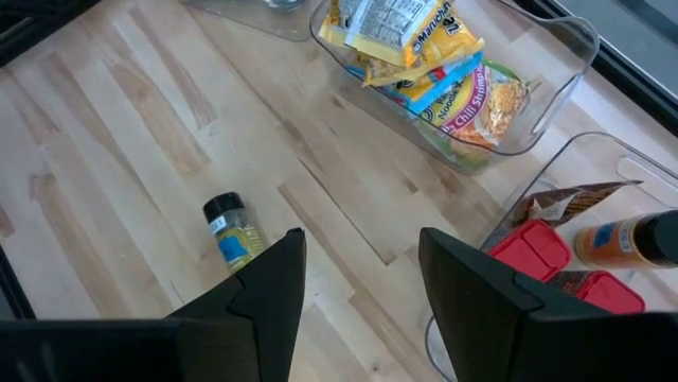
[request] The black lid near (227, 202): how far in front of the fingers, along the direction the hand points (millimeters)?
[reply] 255 millimeters
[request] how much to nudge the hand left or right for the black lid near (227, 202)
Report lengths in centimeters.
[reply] 13.2 centimeters to the left
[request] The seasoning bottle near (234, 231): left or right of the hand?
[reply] left
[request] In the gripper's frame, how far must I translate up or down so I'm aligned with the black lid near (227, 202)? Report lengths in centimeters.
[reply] 9.0 centimeters down
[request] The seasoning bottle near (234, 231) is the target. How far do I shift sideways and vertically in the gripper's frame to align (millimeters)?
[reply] 121 millimeters to the left, then 115 millimeters down
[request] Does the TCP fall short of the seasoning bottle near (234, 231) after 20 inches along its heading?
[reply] nope
